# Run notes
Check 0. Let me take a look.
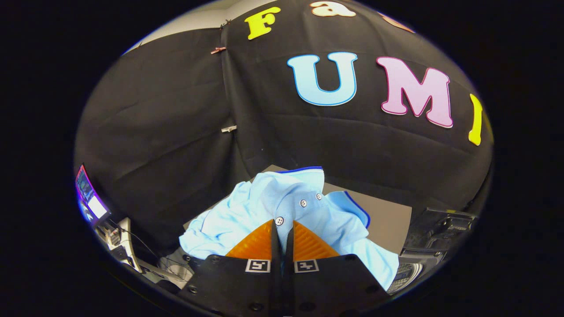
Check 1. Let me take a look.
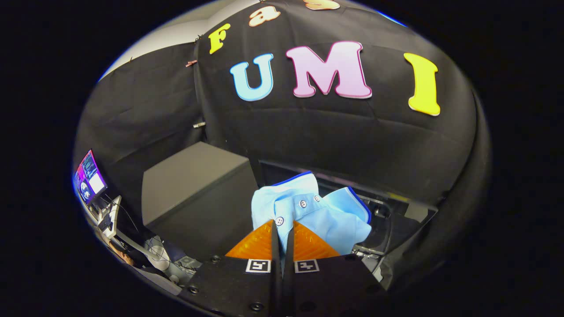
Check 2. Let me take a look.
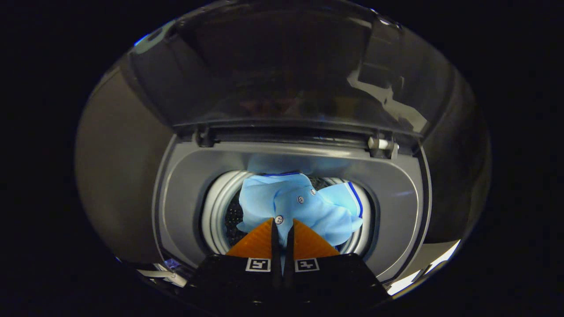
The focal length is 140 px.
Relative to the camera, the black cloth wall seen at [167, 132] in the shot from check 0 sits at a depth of 23 inches.
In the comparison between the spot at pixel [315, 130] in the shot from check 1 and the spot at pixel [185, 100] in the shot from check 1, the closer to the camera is the spot at pixel [315, 130] in the shot from check 1.
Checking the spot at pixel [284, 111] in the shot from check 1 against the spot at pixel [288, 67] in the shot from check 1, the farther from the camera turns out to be the spot at pixel [284, 111] in the shot from check 1.
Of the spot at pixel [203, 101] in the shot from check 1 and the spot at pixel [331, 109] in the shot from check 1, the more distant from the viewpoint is the spot at pixel [203, 101] in the shot from check 1.
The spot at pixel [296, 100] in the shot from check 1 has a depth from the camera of 24 inches.
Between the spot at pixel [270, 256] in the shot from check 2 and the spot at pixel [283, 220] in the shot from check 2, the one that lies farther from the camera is the spot at pixel [283, 220] in the shot from check 2.
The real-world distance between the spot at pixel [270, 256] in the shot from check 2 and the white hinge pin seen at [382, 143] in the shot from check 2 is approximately 6 inches.
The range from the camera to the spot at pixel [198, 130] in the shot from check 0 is 30 inches.
